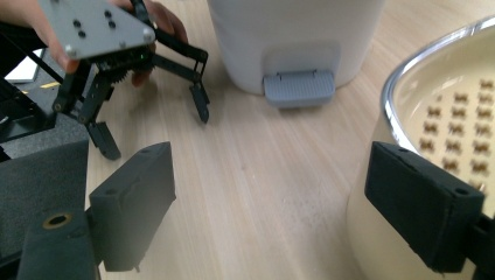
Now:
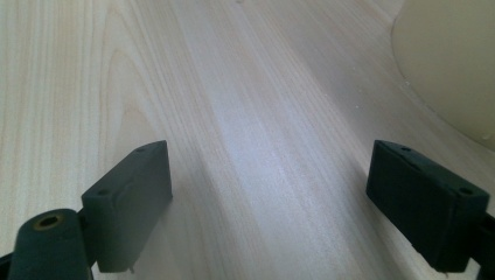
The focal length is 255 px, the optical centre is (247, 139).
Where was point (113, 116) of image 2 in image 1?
[160, 268]
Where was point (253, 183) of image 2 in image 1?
out of view
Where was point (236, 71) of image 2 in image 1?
[237, 234]
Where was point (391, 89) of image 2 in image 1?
[340, 254]
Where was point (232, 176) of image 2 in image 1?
out of view
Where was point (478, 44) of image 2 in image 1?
[375, 258]
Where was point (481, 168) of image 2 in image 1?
out of view
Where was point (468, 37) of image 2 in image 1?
[371, 251]
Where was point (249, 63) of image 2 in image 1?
[246, 227]
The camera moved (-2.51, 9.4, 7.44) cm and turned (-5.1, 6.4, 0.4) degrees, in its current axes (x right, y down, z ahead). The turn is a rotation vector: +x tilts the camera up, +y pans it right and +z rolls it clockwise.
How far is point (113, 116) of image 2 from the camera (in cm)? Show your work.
Same point in image 1: (160, 268)
Lens distortion: small
Corrected for the turn = (160, 268) rotated by (5.1, -6.4, -0.4) degrees = (132, 246)
Shift in y = 246 - 116 = 130 px
Pixels from centre = 246 - 139 = 107 px
Depth = (focal length * move down - pixels from centre * move ahead) / shift = (255 * 9.4 - 107 * 7.44) / 130 = (2397 - 796.08) / 130 = 1600.92 / 130 = 12.3 cm
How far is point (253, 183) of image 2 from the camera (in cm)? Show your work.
Same point in image 1: out of view, so can't triangulate
Estimated depth ~ 10.5 cm
